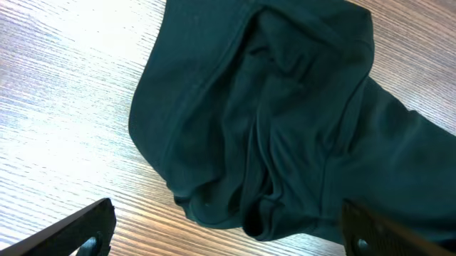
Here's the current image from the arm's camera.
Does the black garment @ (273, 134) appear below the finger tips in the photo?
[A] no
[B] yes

A

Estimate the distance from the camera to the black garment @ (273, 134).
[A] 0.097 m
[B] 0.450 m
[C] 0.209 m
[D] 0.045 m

C

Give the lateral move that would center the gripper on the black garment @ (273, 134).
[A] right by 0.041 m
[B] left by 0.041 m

A

